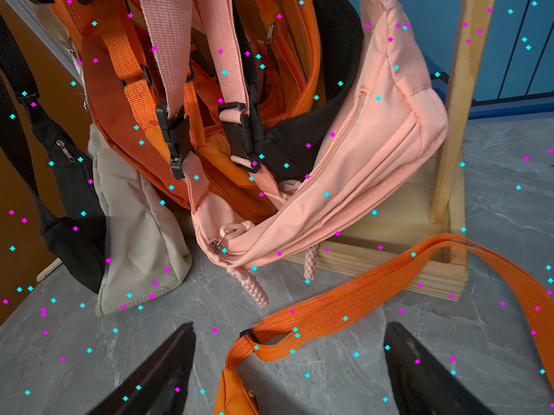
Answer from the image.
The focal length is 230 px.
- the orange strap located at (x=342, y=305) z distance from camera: 26 cm
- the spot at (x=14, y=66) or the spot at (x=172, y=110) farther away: the spot at (x=14, y=66)
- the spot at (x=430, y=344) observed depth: 24 cm
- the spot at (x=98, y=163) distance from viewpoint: 35 cm
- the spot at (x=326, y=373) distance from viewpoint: 26 cm
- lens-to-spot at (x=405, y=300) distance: 27 cm
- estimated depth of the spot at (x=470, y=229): 29 cm
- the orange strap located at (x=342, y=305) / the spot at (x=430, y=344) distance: 10 cm
